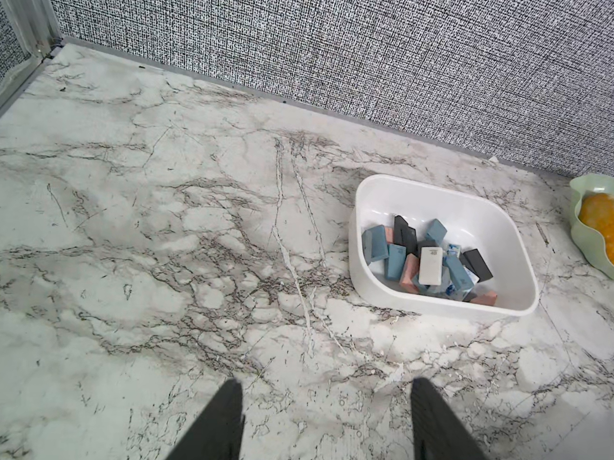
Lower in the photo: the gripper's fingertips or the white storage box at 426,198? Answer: the gripper's fingertips
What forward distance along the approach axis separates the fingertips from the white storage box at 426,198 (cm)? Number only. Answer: 36.0
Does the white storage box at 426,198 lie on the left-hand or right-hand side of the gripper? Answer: right
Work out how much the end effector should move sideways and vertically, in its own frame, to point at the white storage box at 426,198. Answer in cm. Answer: right by 15.0, down by 11.3
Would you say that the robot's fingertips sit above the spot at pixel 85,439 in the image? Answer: yes
